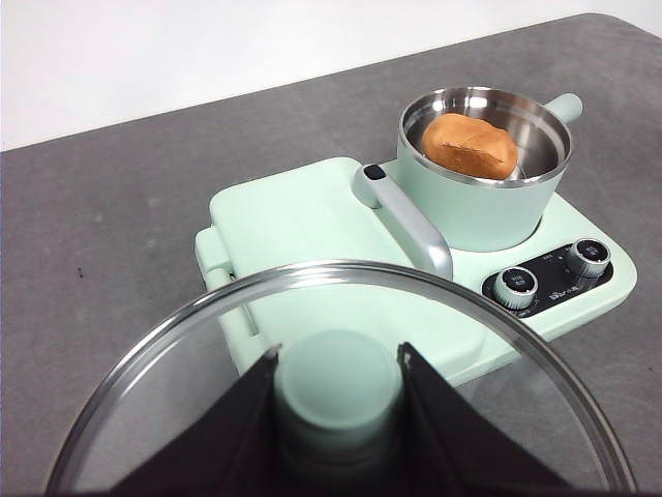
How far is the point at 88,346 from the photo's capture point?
44.2 cm

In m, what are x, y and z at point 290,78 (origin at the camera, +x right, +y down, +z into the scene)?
(-0.080, -0.280, 0.772)

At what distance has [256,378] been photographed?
10.2cm

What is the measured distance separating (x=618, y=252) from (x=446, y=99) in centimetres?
22.3

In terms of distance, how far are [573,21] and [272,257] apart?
886 millimetres

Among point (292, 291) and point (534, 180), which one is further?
point (534, 180)

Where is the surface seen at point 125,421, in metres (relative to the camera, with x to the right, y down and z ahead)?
(-0.066, 0.054, 0.147)

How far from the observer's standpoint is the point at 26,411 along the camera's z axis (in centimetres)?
40.0

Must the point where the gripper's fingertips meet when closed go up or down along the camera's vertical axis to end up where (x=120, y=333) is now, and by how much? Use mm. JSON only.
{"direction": "down", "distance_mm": 52}

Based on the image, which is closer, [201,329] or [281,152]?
[201,329]

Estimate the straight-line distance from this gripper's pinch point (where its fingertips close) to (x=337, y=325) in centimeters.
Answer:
6.4

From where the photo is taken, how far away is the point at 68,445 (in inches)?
5.37

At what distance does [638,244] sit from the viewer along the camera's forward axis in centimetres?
53.5

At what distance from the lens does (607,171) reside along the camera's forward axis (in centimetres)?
62.5

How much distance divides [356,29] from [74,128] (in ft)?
1.492

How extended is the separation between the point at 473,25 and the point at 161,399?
903mm

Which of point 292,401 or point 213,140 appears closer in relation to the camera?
point 292,401

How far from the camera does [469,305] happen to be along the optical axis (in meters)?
0.176

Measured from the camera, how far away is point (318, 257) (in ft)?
1.314

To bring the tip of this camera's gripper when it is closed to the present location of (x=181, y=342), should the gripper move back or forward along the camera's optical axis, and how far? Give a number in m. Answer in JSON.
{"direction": "forward", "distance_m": 0.042}

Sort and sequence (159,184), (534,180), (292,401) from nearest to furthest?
(292,401) < (534,180) < (159,184)

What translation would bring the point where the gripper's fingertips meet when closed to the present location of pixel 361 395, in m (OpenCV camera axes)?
(0.004, 0.002, -0.021)

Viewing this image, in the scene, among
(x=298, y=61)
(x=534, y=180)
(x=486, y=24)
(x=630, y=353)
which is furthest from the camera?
(x=486, y=24)

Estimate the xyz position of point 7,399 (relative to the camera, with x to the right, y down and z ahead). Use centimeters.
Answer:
(-28.6, 13.0, 40.7)

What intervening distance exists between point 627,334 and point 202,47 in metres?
0.641

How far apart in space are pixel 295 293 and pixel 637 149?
25.92 inches

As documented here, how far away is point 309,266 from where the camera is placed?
0.616ft
